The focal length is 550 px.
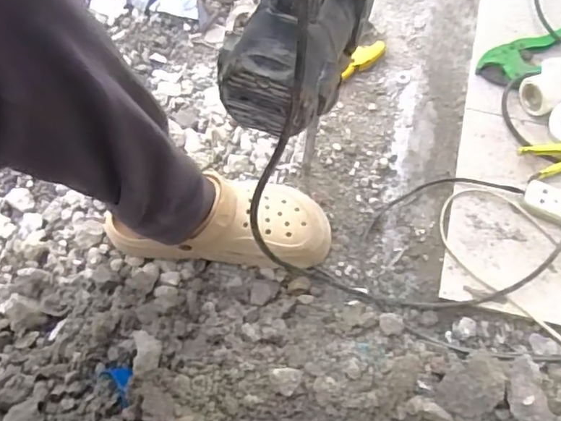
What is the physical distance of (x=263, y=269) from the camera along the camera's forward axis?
0.744m

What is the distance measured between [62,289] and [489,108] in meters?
0.644

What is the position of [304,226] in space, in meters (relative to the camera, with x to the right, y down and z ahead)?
(0.032, 0.021, 0.712)

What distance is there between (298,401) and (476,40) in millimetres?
615

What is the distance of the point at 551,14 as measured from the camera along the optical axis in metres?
0.877

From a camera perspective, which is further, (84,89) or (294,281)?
(294,281)

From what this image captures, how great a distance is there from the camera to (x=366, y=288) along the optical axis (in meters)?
0.725

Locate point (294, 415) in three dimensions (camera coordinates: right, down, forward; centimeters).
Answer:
(1.8, 23.4, 64.4)

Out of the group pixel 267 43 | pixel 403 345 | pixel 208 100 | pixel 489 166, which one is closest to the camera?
pixel 267 43

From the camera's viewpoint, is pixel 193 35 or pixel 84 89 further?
pixel 193 35

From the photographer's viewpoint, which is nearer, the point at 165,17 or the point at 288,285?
the point at 288,285

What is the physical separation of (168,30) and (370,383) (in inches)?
25.22

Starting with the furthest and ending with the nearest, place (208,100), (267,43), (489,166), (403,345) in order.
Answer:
(208,100)
(489,166)
(403,345)
(267,43)

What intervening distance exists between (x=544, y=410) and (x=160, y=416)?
421 millimetres

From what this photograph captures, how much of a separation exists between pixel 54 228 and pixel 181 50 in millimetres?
347

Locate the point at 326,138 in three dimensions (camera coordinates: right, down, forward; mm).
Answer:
(71, -110, 837)

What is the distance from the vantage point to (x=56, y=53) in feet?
1.215

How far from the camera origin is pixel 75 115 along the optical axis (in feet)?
1.357

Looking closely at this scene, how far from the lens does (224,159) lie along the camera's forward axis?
2.741 feet

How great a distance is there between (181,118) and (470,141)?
1.431 ft

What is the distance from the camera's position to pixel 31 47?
1.165 ft

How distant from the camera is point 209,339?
67.1 centimetres

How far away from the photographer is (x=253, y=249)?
0.706 metres
